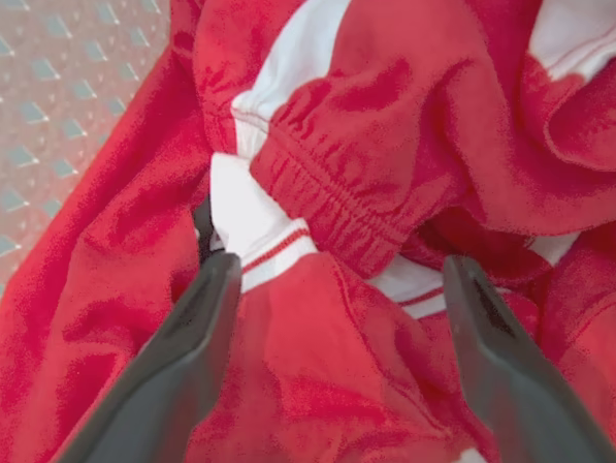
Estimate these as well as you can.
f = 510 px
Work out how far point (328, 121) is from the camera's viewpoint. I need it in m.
0.131

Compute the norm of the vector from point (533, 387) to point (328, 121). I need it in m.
0.082

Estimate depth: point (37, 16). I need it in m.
0.131

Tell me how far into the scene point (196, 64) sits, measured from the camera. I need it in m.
0.156

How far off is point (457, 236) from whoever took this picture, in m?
0.157

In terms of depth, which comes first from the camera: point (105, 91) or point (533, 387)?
point (533, 387)

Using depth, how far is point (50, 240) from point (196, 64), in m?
0.067

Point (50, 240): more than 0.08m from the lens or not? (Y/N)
Y

